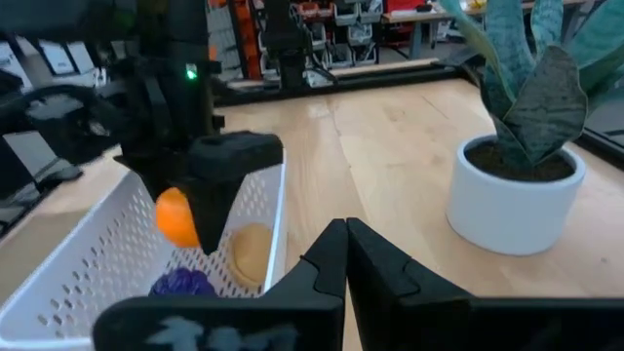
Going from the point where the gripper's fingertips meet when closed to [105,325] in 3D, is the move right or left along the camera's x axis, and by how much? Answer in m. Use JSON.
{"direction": "left", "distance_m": 0.034}

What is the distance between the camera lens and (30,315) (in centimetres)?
18.0

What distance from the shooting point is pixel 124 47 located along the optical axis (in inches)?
7.57

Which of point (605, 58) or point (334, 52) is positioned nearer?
point (605, 58)

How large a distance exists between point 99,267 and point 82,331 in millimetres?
44

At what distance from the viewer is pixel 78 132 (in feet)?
0.58

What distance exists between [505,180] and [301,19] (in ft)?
1.65

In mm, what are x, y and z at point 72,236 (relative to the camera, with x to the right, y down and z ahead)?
(-168, 41, 217)

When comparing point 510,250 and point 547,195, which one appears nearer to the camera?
point 547,195

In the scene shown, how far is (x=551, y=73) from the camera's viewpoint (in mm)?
181

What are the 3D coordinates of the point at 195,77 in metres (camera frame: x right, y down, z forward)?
(-0.082, -0.069, 0.218)

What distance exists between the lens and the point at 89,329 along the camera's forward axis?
216mm

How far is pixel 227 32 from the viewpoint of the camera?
2.59m

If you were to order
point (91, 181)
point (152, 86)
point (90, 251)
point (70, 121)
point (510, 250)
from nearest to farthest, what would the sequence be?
point (70, 121)
point (152, 86)
point (90, 251)
point (510, 250)
point (91, 181)

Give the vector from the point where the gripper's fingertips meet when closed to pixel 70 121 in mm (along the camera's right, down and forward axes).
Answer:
(-145, -49, 64)

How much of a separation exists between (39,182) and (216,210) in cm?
37.5

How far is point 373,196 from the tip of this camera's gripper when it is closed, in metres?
0.25

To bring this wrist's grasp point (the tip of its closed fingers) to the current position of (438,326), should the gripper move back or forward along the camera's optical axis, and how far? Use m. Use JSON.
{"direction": "back", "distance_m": 0.067}

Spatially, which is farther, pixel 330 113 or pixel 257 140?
pixel 330 113

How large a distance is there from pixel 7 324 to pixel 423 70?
721 mm

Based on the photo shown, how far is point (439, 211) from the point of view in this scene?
321 millimetres

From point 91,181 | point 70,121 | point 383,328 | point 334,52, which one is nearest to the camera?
point 383,328

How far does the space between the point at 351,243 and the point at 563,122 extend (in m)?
0.21

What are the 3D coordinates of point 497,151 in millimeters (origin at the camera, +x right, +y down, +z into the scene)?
(167, -23, 283)

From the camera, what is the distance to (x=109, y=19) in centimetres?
16.4

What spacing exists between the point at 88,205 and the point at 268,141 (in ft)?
1.05

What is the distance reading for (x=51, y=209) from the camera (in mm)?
387
